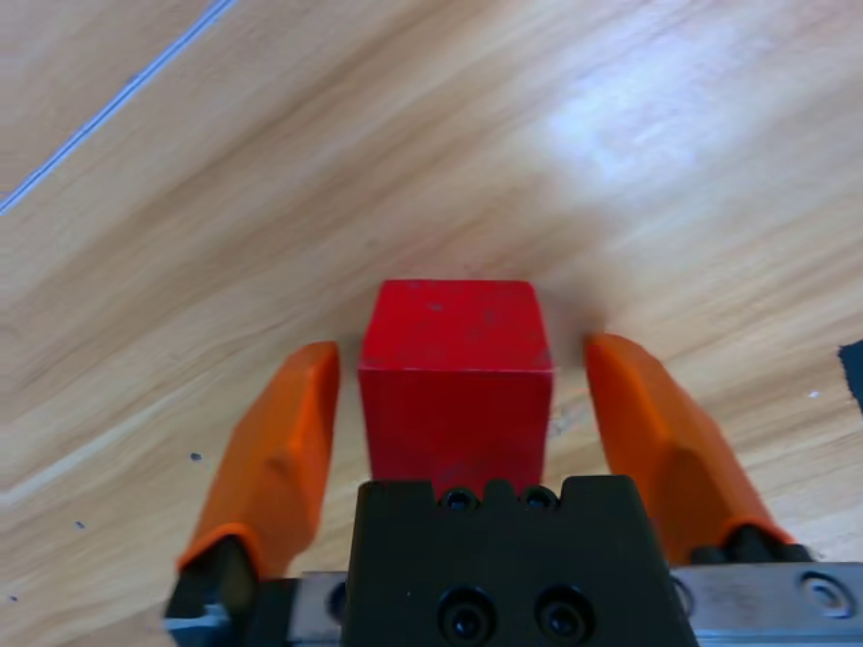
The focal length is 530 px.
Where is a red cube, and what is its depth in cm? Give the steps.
Location: (455, 391)
Endpoints: (360, 388), (552, 388)
Size in the image = 552 - 360 = 192 px
Physical size ~ 4.0 cm
Distance from the camera = focal length * physical size / size in the image = 530 * 4.0 / 192 = 11.0 cm
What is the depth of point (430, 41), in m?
0.110
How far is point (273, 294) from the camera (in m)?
0.144
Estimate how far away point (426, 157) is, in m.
0.123
